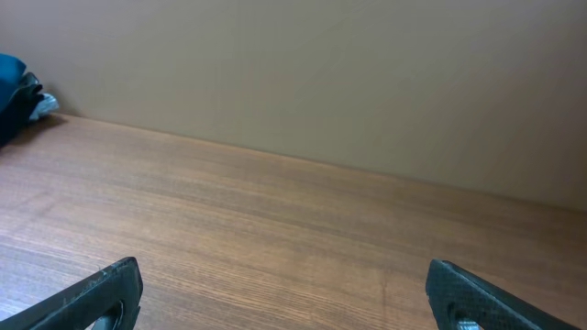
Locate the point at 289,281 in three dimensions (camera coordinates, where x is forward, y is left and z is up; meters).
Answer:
(0.333, 0.001, -0.132)

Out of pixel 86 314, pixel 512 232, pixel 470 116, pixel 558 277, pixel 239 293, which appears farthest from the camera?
pixel 470 116

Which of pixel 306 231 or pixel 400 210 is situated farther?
pixel 400 210

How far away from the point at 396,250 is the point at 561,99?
1.295 feet

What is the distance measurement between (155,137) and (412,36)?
1.769 feet

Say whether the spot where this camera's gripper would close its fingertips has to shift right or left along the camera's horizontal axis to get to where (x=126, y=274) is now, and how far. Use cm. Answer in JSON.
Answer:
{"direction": "left", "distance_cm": 4.7}

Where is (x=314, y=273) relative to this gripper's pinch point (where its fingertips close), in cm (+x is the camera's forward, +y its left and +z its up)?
(25.5, -2.8, -9.4)

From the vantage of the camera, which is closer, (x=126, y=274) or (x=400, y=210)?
(x=126, y=274)

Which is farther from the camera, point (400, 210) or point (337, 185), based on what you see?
point (337, 185)

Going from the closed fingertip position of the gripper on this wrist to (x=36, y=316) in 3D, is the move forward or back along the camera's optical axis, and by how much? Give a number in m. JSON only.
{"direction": "back", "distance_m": 0.036}

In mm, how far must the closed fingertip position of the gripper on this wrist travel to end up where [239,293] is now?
244

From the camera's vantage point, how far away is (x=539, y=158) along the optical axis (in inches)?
21.47

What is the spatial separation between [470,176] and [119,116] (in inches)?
30.27

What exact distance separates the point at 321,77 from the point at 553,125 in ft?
1.360

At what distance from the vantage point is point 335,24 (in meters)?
0.507

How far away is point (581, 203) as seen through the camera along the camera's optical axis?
0.568m

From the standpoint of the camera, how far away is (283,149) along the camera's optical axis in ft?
2.094

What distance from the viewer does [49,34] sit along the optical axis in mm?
620

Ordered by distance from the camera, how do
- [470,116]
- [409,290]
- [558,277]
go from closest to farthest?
[409,290] < [558,277] < [470,116]

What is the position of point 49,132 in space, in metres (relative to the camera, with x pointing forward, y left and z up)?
(0.605, 0.497, 0.066)

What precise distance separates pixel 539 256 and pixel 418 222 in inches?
6.71

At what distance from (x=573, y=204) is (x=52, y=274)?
0.840 m

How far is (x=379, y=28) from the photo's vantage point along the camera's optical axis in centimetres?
49.7

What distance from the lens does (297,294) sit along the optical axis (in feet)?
1.047

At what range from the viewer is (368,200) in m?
0.516

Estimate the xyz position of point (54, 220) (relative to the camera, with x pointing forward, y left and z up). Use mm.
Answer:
(374, 300, -71)

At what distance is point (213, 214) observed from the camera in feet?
1.398
